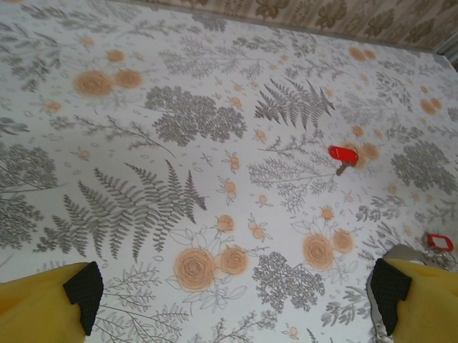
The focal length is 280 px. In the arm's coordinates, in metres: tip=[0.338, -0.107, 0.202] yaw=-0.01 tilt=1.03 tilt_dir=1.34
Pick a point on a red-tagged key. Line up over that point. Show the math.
Red-tagged key: at (346, 155)
Going straight down, the gripper lands at: (165, 313)
Offset right in the image ~ 0.239 m
Offset up in the image ~ 0.211 m
Image right, in the arm's axes = (cos(yaw), sin(yaw)) = (cos(-0.01), sin(-0.01)) = (1.000, -0.010)
Image up, in the arm's axes = (-sin(yaw), cos(yaw)) = (0.010, 1.000)
Move = offset right * image right + offset up * image up = 0.239 * (1.000, -0.010) + 0.211 * (0.010, 1.000) = (0.241, 0.209) m
Goal = tip + move = (0.338, -0.107) + (0.241, 0.209) = (0.579, 0.102) m
Distance to move = sqrt(0.241**2 + 0.209**2) = 0.319 m
Lined up to begin with (within 0.02 m)? 0.319 >= 0.02, so no
